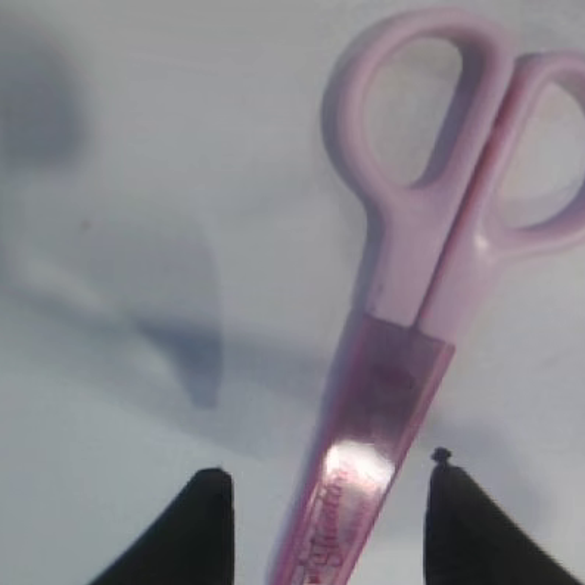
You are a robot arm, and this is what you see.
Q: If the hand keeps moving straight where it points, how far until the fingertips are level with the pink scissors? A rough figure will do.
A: 3 cm
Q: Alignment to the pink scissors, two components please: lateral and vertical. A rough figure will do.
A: right: 2 cm and up: 4 cm
